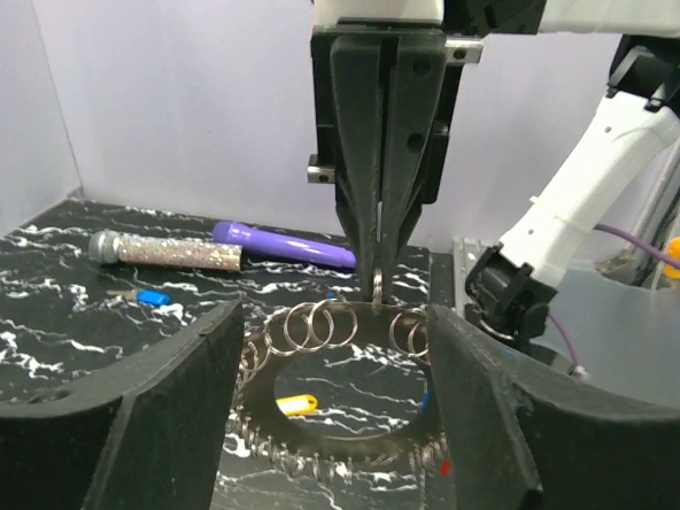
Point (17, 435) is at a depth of 4.6 cm.
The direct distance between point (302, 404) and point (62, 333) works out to 32.4 cm.
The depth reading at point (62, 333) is 56.1 cm.
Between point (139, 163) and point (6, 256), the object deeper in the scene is point (139, 163).
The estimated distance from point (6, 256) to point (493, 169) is 78.4 cm.
